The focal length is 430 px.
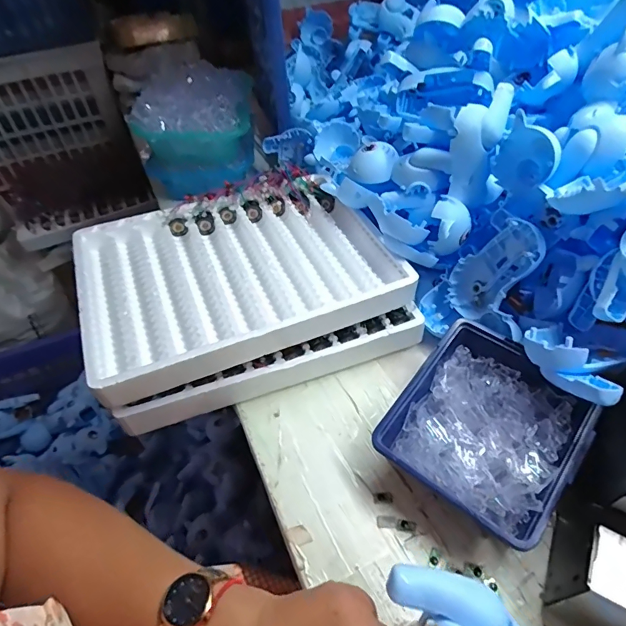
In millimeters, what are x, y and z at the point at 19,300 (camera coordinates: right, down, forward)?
(-715, -31, 1043)

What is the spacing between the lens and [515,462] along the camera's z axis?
355mm

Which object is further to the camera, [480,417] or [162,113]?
[162,113]

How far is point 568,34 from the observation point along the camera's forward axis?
47.4cm

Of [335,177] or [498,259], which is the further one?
[335,177]

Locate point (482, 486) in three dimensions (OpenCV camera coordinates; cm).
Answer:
(13.9, 14.2, 35.1)

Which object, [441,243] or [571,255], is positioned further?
[441,243]

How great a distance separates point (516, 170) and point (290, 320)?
0.281 metres

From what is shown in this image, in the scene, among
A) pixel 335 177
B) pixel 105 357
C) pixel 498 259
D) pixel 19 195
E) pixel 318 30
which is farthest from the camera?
pixel 19 195

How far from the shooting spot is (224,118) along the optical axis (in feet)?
2.281

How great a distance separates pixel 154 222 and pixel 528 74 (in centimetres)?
51.7

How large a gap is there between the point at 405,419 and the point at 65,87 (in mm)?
1051

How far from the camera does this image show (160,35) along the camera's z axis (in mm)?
1128

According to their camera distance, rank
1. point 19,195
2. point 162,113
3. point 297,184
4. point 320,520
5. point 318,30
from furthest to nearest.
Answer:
point 19,195, point 318,30, point 162,113, point 297,184, point 320,520

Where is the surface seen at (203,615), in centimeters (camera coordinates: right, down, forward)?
(-6.0, 16.8, 23.7)

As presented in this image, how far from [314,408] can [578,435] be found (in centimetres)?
24.2

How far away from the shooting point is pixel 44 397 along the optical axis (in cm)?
102.3

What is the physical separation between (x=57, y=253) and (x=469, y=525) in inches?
40.62

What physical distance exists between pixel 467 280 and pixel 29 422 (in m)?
0.954

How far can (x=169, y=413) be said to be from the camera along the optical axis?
1.431 feet

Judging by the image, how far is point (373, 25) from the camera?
874 millimetres

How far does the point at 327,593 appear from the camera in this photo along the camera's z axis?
0.243m

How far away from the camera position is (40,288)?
3.450 ft
